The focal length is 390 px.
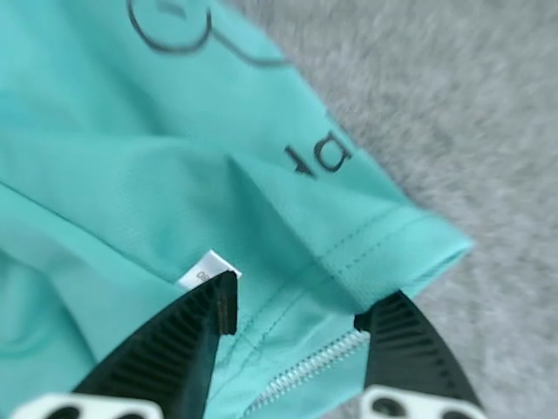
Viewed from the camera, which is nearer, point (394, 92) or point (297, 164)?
point (297, 164)

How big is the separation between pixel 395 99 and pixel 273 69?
0.176ft

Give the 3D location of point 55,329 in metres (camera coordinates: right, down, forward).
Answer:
(-0.073, 0.042, 0.133)

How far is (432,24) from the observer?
0.550ft

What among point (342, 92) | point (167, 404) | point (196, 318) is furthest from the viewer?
point (342, 92)

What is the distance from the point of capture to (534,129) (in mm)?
168

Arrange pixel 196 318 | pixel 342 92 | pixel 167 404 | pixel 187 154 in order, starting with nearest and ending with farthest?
pixel 167 404 < pixel 196 318 < pixel 187 154 < pixel 342 92

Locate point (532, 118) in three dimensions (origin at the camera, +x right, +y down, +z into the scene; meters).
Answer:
(0.110, -0.037, 0.168)

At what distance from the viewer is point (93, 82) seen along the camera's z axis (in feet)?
0.484

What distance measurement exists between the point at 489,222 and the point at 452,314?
1.60 inches

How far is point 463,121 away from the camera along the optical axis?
165 millimetres

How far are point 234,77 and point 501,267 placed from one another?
129mm

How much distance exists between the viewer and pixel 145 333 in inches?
3.68

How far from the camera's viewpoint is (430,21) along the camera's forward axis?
168mm

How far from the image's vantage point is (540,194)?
0.165 meters

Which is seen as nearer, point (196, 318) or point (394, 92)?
point (196, 318)

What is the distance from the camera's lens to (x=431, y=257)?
11.6cm

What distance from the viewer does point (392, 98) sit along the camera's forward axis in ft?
0.535

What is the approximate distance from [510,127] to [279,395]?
141 mm

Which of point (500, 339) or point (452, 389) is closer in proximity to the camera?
point (452, 389)

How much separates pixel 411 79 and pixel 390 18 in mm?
27

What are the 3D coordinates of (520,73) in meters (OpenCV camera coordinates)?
(0.106, -0.056, 0.170)

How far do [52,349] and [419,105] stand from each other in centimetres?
16.4
